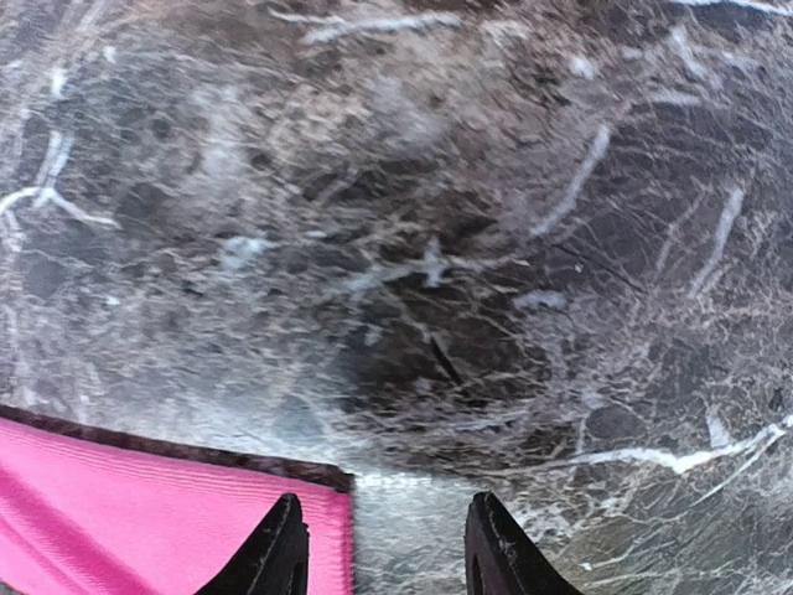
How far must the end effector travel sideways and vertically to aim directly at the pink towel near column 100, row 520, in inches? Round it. Slide 5 inches to the left and 2 inches down.
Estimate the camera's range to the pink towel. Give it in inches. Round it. Its depth is about 5 inches.
